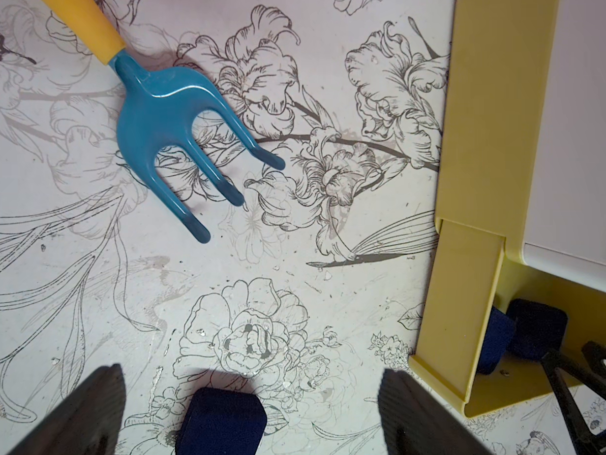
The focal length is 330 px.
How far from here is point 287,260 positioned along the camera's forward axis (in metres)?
0.264

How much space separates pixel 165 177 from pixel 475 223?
0.243m

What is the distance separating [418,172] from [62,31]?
27.8cm

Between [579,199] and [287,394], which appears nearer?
[579,199]

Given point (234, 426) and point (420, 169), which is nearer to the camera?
point (234, 426)

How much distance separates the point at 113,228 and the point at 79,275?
35 millimetres

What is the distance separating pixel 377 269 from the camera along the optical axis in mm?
308

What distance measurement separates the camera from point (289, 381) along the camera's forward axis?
0.964ft

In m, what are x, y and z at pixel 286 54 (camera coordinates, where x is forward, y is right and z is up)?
(0.223, -0.012, 0.113)

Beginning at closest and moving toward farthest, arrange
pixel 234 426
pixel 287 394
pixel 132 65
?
pixel 132 65, pixel 234 426, pixel 287 394

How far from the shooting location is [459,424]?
0.083 metres

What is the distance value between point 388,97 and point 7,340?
309 millimetres

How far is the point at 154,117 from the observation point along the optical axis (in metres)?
0.183

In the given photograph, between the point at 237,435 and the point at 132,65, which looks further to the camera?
the point at 237,435

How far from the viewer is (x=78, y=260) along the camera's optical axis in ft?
0.631

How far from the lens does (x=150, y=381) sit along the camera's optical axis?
236mm

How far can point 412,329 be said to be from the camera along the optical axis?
34.7cm

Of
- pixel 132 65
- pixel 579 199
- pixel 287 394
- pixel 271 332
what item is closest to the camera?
pixel 132 65

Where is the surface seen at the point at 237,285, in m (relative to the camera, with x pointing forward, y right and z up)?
(0.248, -0.051, -0.040)

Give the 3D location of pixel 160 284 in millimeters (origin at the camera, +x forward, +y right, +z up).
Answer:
(221, -100, -37)

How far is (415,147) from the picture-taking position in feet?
0.970

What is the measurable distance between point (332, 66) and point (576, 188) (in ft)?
0.553

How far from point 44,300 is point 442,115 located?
12.99 inches
